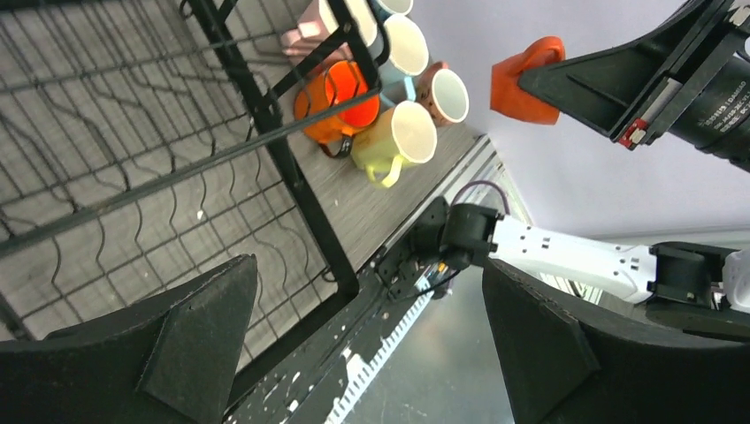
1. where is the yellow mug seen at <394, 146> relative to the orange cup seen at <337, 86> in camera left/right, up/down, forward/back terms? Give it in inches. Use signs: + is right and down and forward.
2.8, 2.9, 0.5
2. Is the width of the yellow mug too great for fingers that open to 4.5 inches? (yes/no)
No.
